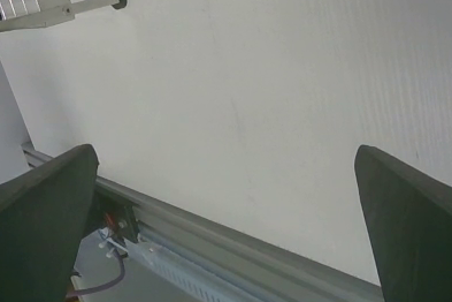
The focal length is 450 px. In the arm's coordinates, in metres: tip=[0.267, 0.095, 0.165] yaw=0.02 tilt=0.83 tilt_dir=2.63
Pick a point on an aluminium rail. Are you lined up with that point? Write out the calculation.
Aluminium rail: at (238, 262)
Where the gripper would land, going straight down: (418, 34)
Offset right in the image: about -0.140 m
Offset up in the image: about -0.291 m
Image right, in the arm's axes = (cos(yaw), sin(yaw)) = (cos(0.02), sin(0.02)) = (1.000, 0.020)
Image up, in the arm's axes = (-sin(yaw), cos(yaw)) = (-0.020, 1.000)
Move = offset right * image right + offset up * image up = -0.140 * (1.000, 0.020) + (-0.291) * (-0.020, 1.000) = (-0.134, -0.294) m
Goal = tip + move = (0.267, 0.095) + (-0.134, -0.294) = (0.133, -0.199) m
Distance to move = sqrt((-0.134)^2 + (-0.294)^2) = 0.323 m
Lined up (within 0.02 m)? 0.323 >= 0.02, so no
